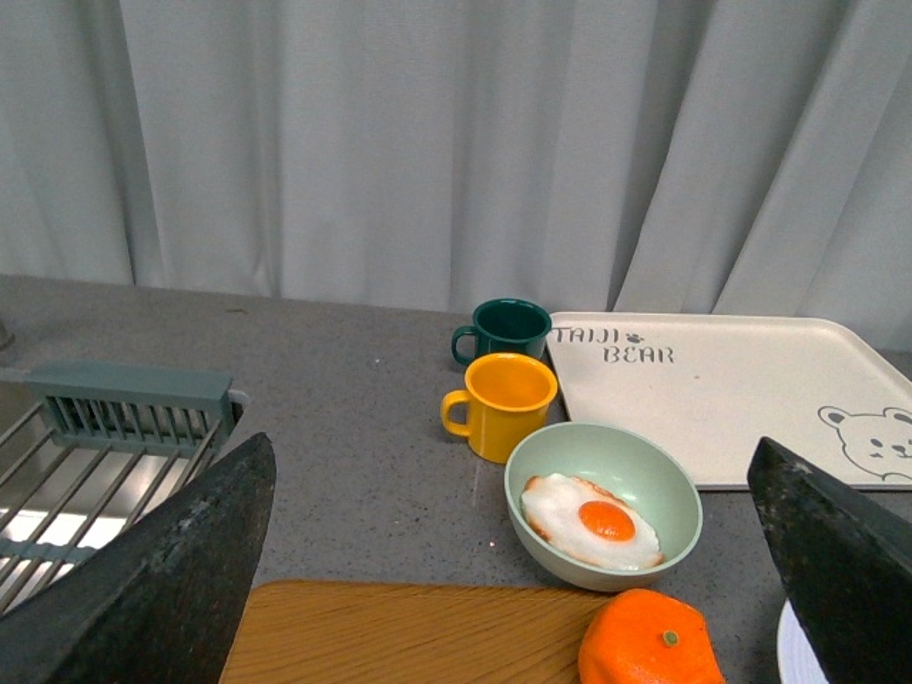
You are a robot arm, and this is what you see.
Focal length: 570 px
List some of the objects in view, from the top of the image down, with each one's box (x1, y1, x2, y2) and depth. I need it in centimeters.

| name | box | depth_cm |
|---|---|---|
| dark green mug | [452, 298, 551, 366] | 57.5 |
| cream bear tray | [547, 312, 912, 490] | 58.7 |
| yellow mug | [440, 353, 559, 465] | 50.4 |
| metal dish rack | [0, 362, 242, 614] | 54.2 |
| light green bowl | [504, 422, 703, 593] | 44.0 |
| fried egg | [520, 473, 664, 570] | 40.2 |
| brown wooden cutting board | [221, 580, 608, 684] | 34.0 |
| orange persimmon | [579, 589, 724, 684] | 29.0 |

